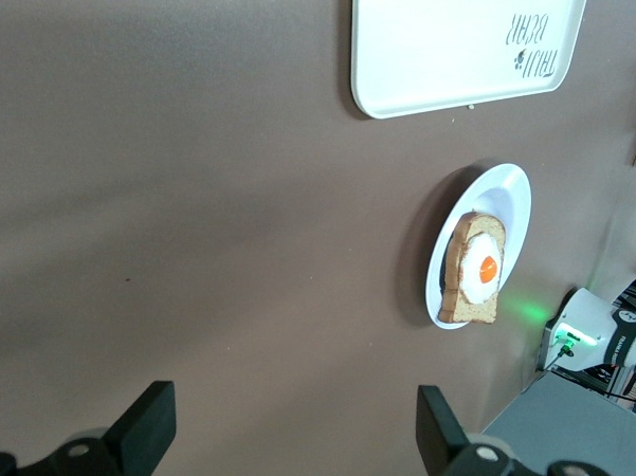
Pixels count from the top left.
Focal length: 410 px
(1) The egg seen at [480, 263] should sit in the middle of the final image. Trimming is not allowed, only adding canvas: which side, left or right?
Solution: right
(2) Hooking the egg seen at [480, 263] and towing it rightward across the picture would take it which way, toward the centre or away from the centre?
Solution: away from the centre
